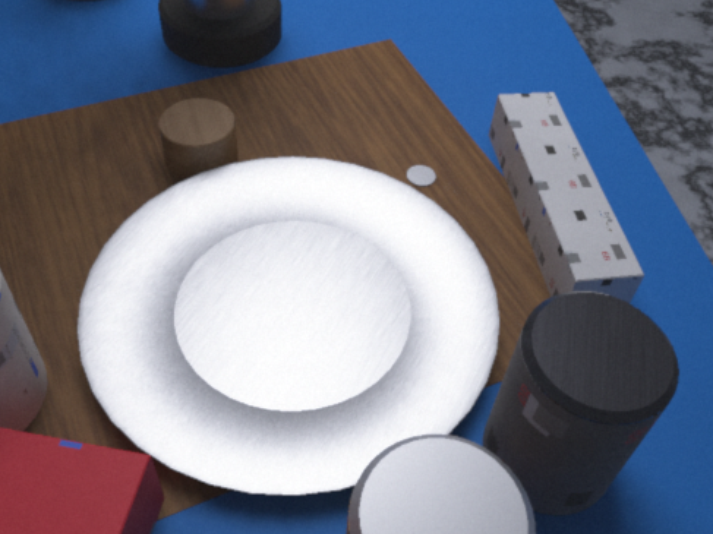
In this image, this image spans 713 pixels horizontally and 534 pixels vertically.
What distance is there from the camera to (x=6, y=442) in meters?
0.371

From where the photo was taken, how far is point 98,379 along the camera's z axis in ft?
1.437

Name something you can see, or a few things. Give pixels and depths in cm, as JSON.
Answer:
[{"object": "cylinder", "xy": [198, 136], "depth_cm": 54.3}, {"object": "plate", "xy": [286, 324], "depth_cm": 48.2}, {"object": "can", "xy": [435, 530], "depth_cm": 29.6}, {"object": "box", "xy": [561, 199], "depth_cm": 51.4}]

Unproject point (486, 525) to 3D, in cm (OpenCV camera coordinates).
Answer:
(5.1, 10.1, 29.8)

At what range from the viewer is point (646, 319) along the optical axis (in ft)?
1.203

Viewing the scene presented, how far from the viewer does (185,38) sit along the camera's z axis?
0.634 metres

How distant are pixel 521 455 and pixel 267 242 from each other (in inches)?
9.05

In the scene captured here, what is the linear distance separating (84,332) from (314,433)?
0.493 feet

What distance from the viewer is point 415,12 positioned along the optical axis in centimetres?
72.8

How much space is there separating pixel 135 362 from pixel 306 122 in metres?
0.253

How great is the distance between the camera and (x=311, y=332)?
479mm

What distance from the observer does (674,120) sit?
1.897 metres

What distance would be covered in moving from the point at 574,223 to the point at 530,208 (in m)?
0.043

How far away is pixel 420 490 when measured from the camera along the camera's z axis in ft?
1.002

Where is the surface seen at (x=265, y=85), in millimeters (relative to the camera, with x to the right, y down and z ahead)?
(-76, -152, 641)
